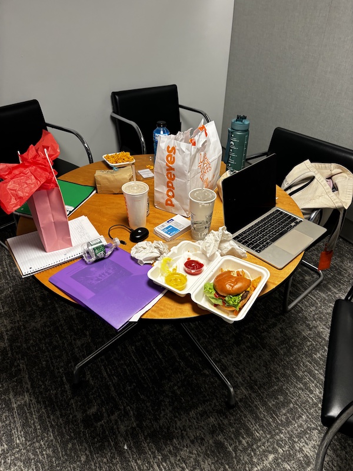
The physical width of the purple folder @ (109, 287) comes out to 20 cm.
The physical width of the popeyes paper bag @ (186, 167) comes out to 24 cm.
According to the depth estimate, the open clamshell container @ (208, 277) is 115 cm from the camera.
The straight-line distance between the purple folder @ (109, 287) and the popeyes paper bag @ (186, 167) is 47 cm.
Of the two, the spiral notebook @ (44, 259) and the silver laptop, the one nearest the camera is the spiral notebook.
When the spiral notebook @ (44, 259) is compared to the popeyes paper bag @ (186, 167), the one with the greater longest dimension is the popeyes paper bag.
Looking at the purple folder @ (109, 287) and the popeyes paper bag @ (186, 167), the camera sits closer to the purple folder.
